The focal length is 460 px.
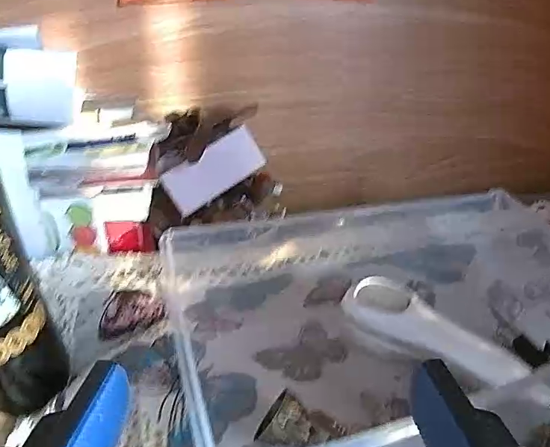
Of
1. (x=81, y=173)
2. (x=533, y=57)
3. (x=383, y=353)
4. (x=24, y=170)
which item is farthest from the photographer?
(x=533, y=57)

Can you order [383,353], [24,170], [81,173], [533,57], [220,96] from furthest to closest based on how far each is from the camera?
[533,57]
[220,96]
[383,353]
[81,173]
[24,170]

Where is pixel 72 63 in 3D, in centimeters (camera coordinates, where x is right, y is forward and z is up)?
(-10.6, 21.6, 8.5)

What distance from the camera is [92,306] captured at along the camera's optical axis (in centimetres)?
28.9

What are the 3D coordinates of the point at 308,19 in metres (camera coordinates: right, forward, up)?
(0.027, 0.353, 0.168)

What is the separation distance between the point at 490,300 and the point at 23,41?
14.05 inches

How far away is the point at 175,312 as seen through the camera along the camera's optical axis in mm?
206

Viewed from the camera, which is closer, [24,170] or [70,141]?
[24,170]

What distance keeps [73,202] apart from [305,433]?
0.188m

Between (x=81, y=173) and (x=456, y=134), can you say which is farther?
(x=456, y=134)

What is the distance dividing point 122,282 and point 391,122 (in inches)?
11.03

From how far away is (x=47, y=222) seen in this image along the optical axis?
10.09 inches

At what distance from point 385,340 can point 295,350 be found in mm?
57

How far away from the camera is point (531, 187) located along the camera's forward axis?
507 mm

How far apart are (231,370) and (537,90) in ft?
1.427

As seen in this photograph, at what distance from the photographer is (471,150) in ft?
1.507

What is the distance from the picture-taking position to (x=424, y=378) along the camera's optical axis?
102mm

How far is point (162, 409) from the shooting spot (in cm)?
23.6

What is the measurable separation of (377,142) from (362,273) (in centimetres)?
14.1

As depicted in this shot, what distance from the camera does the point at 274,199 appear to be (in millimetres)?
360

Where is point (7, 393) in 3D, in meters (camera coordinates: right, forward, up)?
(-0.156, 0.222, -0.097)

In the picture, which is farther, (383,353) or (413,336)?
(383,353)

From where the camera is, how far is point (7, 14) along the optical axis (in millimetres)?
282
